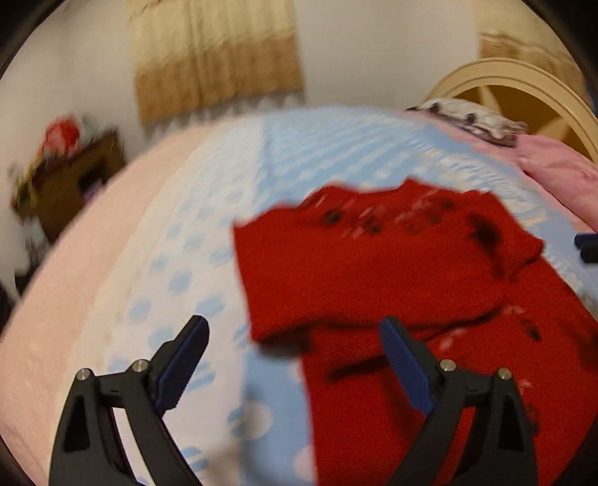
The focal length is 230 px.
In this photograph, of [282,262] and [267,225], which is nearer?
[282,262]

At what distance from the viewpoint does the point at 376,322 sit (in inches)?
5.42

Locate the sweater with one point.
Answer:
(374, 269)

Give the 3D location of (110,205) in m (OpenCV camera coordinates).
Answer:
(-0.415, -0.115, 0.391)

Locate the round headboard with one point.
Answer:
(523, 93)

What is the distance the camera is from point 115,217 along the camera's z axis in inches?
13.34

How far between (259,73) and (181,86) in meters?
0.616

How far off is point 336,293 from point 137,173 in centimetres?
67.4

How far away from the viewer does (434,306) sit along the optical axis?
0.485 ft

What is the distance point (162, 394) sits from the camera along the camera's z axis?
0.191ft

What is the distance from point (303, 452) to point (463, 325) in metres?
0.145

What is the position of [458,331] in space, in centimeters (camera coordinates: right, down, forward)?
(12.5, 5.7, 13.3)

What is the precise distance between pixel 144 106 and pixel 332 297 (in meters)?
2.050

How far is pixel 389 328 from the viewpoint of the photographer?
95mm

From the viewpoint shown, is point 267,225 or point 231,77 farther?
point 231,77

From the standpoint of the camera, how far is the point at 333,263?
189 millimetres

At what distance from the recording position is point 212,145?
0.586m

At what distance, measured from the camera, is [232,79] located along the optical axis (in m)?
1.293

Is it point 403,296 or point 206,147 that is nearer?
point 403,296
